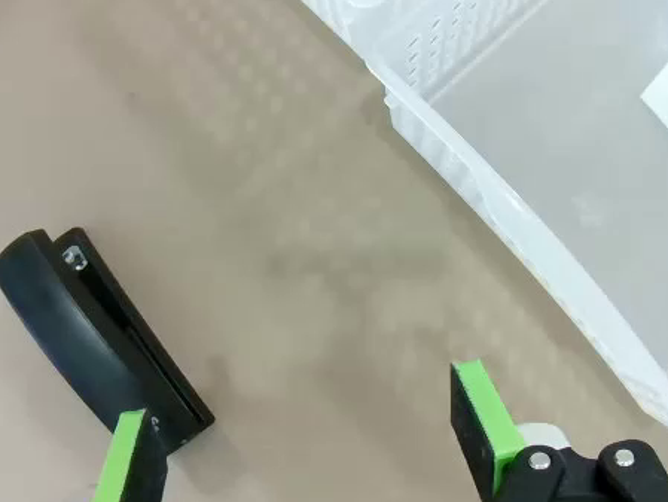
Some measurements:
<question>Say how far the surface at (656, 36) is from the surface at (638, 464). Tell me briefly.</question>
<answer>Roughly 10.0 inches.</answer>
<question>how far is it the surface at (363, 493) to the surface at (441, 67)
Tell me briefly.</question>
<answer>Close to 7.8 inches.</answer>
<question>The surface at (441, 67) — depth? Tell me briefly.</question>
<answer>About 9.2 inches from the camera.</answer>
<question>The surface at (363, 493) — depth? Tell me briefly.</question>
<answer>Roughly 9.3 inches.</answer>
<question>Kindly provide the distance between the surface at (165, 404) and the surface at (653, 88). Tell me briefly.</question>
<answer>About 11.2 inches apart.</answer>
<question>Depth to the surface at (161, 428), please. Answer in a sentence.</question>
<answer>It's about 8.3 inches away.</answer>
